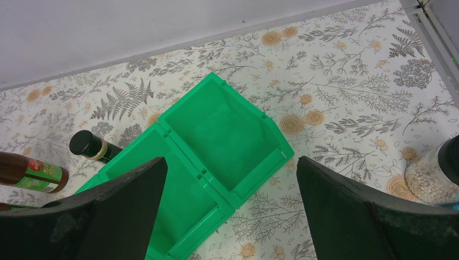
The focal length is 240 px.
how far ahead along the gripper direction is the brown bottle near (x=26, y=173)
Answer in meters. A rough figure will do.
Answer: 0.11
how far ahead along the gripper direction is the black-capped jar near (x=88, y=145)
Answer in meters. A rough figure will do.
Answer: 0.13
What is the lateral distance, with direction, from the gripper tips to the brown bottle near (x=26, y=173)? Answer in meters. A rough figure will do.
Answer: left by 0.35
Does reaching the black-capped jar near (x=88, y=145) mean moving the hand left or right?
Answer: left
